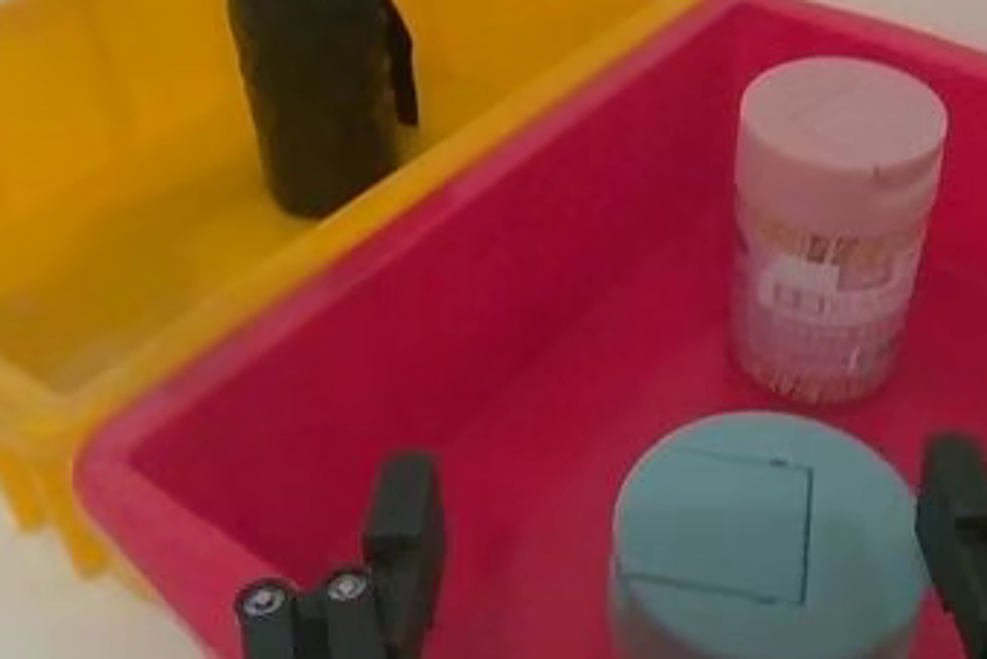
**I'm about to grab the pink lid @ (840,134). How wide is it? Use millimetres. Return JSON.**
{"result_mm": 45}

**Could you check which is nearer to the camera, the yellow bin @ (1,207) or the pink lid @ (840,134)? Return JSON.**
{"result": "pink lid"}

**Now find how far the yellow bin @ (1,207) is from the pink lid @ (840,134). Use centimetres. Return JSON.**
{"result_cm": 26.6}

